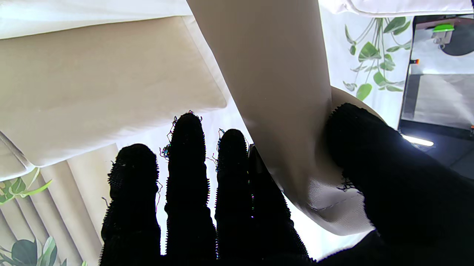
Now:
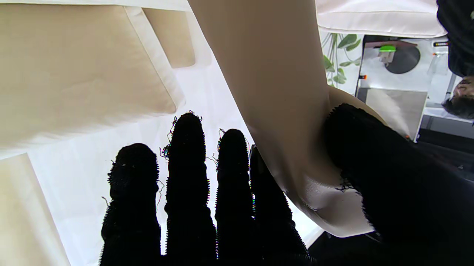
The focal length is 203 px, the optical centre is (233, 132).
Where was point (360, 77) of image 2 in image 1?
[411, 61]
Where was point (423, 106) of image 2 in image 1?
out of view
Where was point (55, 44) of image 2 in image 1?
[132, 54]
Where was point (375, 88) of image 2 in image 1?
[429, 74]
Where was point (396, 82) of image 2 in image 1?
[456, 65]
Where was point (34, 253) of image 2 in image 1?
hidden
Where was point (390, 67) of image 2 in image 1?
[447, 48]
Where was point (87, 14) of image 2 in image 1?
[154, 26]
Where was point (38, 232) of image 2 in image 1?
hidden
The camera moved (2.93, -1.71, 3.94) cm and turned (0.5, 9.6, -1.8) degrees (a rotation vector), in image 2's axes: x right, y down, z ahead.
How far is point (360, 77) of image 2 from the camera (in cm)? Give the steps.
Match in image 1: (411, 61)
Lens distortion: small
Corrected for the turn = (411, 61) rotated by (-0.5, -9.6, 1.8) degrees = (360, 76)
Parallax in y = 76 - 77 = -1 px, too small to triangulate
Estimated depth ≈ 96.3 cm
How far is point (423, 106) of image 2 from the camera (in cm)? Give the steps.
Match in image 1: out of view, so can't triangulate
Estimated depth ≈ 243.5 cm
